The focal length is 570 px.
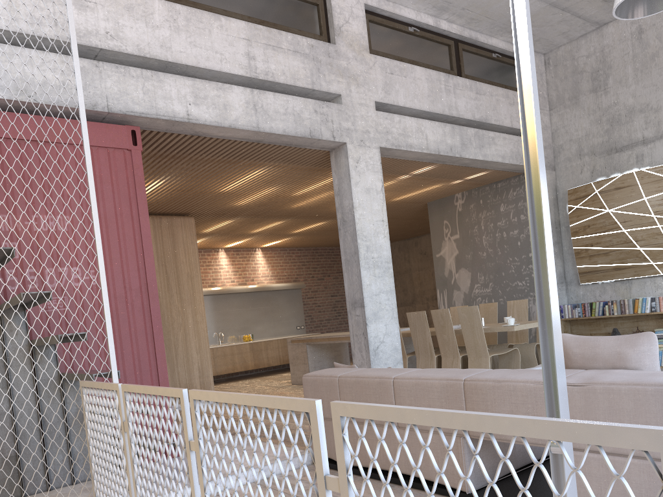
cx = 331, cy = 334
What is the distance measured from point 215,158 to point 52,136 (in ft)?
7.26

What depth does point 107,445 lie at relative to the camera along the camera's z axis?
11.3 feet

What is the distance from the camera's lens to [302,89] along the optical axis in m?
6.36

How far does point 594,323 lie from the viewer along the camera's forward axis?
29.8 feet

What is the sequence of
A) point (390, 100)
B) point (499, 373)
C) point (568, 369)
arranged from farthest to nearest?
point (390, 100) > point (499, 373) > point (568, 369)

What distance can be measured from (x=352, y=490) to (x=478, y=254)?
931 cm

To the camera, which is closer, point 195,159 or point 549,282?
point 549,282

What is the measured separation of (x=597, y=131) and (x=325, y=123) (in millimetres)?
4793

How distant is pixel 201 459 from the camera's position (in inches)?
92.8

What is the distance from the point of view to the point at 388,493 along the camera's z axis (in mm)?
3893

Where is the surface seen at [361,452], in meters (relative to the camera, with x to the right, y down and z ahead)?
(0.23, 0.90, 4.33)

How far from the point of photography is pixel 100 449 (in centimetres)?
359

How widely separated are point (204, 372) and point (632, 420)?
25.7 ft

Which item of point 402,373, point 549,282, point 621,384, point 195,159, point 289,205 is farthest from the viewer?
point 289,205

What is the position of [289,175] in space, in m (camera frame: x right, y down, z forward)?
(-0.58, -2.20, 7.84)

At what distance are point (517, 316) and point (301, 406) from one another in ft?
24.8

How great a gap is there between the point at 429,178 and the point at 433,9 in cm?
237

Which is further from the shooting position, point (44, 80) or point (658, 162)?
point (658, 162)

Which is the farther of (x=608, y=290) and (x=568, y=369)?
(x=608, y=290)

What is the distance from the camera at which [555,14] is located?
26.2 ft

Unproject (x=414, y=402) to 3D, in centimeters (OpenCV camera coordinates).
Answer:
(56, 46, 380)

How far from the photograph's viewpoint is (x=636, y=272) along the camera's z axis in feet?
27.5

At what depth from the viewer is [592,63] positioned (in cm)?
869
